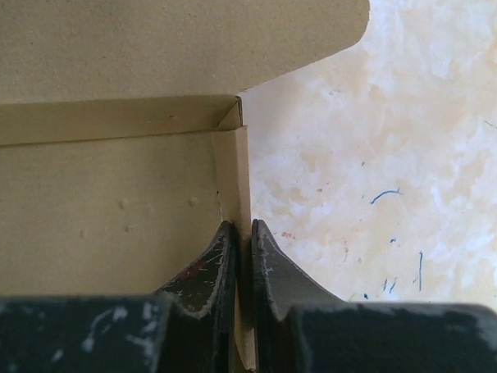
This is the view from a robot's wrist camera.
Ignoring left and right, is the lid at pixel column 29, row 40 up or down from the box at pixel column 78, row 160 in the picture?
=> Up.
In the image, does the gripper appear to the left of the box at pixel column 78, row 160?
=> No.
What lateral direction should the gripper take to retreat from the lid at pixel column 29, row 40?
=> Right.
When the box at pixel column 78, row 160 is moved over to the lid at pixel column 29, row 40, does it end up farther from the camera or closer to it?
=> Closer.
